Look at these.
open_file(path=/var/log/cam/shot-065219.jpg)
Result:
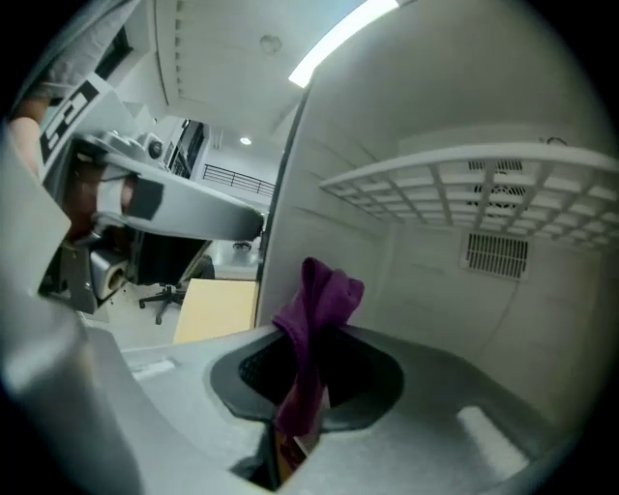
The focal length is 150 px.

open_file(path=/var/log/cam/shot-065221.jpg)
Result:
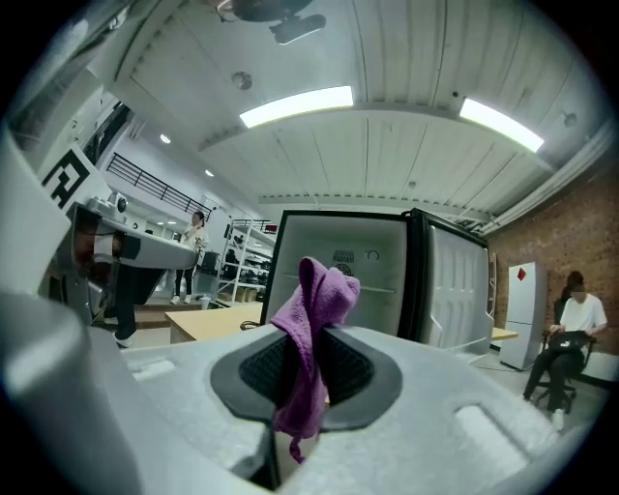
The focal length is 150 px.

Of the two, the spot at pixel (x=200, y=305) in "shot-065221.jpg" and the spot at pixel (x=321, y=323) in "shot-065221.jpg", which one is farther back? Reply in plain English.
The spot at pixel (x=200, y=305) in "shot-065221.jpg", it's more distant.
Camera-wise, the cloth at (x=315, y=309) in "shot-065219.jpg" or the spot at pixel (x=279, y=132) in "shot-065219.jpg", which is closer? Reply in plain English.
The cloth at (x=315, y=309) in "shot-065219.jpg", by the look of it.
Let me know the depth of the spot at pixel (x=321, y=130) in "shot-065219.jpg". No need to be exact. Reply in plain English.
Around 14 cm.
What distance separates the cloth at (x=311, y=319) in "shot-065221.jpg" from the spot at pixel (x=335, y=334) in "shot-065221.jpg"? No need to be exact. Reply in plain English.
About 2 cm, straight-line.
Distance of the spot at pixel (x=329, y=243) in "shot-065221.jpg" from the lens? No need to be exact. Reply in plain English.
64 cm from the camera.
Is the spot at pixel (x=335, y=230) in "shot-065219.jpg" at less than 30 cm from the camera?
yes
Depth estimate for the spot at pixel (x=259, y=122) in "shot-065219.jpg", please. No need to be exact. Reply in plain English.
I'd say 196 cm.
